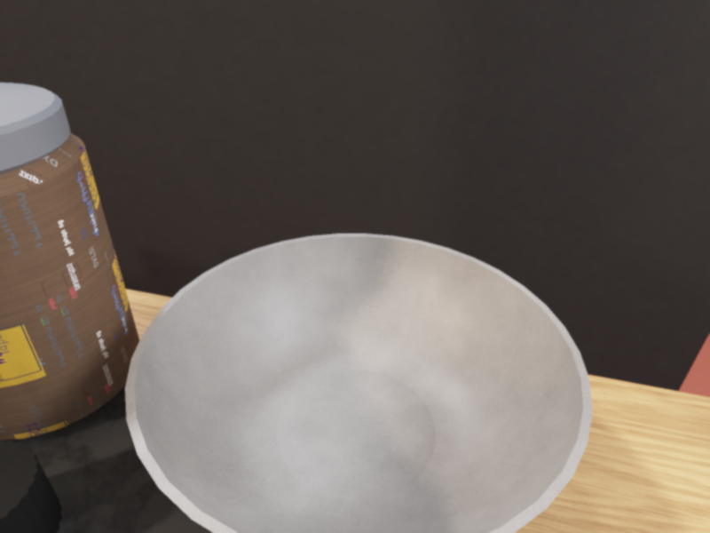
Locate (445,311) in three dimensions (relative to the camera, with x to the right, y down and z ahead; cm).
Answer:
(4.6, 2.3, 25.6)

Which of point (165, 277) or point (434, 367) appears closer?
point (434, 367)

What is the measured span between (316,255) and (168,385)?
10.0 centimetres

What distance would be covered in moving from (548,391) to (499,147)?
15.62 inches

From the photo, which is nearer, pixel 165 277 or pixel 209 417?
pixel 209 417

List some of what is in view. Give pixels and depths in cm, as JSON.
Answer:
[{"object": "bowl", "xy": [358, 393], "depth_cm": 24.1}]

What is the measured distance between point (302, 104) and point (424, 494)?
0.474 m

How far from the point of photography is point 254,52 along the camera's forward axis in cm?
55.6

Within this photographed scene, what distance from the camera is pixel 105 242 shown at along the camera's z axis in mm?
216

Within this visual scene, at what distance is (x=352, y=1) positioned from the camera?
0.504m

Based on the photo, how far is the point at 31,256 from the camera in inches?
7.10

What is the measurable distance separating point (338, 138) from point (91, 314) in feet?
1.380

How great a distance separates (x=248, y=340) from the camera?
0.804 ft

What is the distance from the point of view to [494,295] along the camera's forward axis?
0.787ft

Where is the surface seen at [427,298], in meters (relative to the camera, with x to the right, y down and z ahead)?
(0.038, 0.017, 0.261)

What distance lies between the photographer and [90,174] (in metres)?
0.207

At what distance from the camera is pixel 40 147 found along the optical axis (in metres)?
0.176

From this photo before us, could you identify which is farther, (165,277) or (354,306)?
(165,277)
